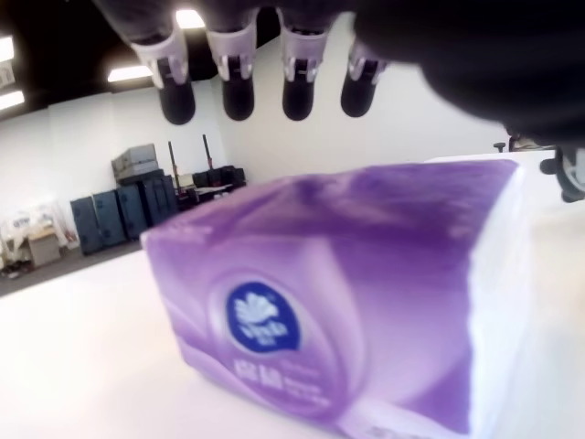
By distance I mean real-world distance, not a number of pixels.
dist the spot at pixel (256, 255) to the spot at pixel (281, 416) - 6.7 cm
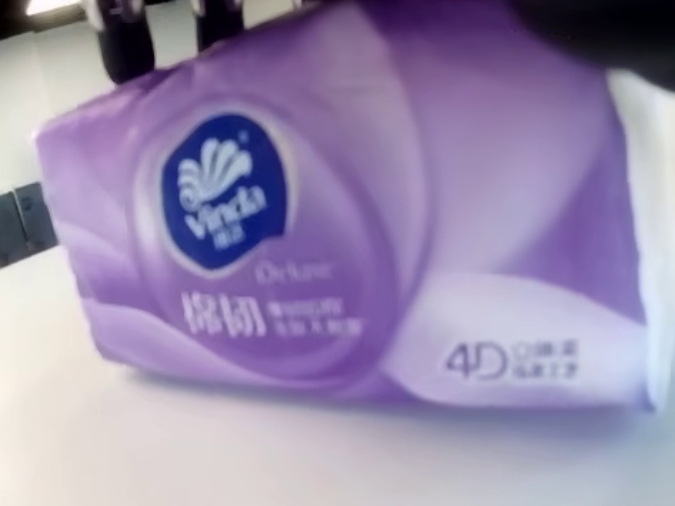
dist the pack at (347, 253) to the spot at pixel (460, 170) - 2.3 cm
